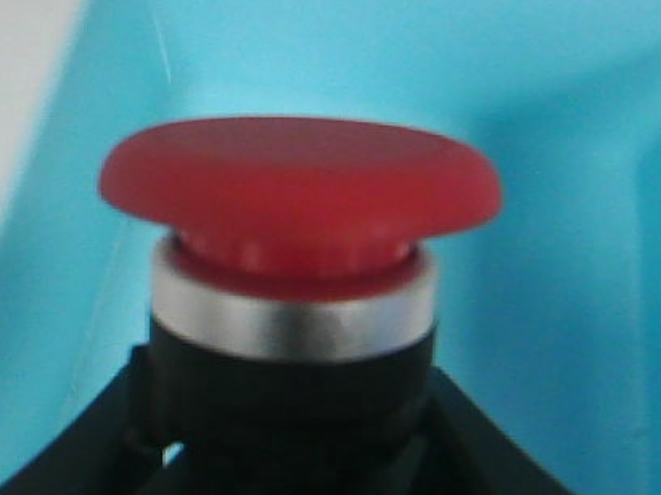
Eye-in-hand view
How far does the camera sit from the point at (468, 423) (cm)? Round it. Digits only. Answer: 10
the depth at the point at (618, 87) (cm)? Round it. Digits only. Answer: 33
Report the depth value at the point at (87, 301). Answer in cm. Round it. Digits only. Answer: 31
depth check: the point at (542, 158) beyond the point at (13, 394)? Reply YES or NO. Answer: YES.
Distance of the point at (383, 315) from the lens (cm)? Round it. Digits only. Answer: 8
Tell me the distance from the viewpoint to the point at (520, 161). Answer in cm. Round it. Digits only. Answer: 36
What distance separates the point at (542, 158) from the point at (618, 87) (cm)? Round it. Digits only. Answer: 5
